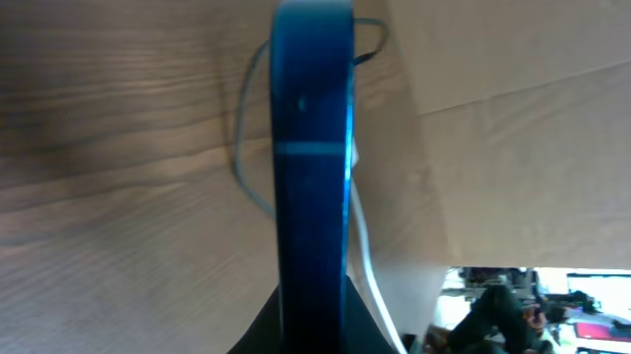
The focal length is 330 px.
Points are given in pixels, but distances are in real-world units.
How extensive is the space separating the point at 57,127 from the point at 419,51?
71.0 centimetres

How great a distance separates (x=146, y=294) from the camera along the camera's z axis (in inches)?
9.49

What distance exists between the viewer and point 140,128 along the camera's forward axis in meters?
0.256

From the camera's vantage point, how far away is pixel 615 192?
618 millimetres

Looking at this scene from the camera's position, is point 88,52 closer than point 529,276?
Yes

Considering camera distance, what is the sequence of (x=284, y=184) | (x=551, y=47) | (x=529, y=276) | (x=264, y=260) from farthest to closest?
1. (x=529, y=276)
2. (x=551, y=47)
3. (x=264, y=260)
4. (x=284, y=184)

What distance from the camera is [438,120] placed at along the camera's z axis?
0.770 metres

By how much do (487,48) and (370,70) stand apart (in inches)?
10.15

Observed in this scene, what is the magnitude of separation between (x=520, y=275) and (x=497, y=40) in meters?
1.948

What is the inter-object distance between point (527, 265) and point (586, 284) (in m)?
2.077

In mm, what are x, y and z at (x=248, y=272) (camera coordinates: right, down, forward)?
(-64, 92, 319)

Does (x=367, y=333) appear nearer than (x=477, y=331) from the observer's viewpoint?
Yes

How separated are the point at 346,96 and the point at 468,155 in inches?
30.99

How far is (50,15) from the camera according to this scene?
21.9 cm

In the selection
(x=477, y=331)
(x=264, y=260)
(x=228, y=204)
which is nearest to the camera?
(x=228, y=204)

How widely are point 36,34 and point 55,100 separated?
0.043 meters

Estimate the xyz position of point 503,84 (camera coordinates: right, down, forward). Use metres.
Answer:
(0.385, -0.190, 0.667)

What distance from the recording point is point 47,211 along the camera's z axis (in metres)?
0.202

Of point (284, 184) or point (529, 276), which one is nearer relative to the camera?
point (284, 184)

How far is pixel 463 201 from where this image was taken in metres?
0.796

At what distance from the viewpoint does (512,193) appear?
724mm

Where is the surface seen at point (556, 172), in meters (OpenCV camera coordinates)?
(0.491, -0.008, 0.662)

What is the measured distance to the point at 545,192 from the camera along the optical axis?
685 millimetres
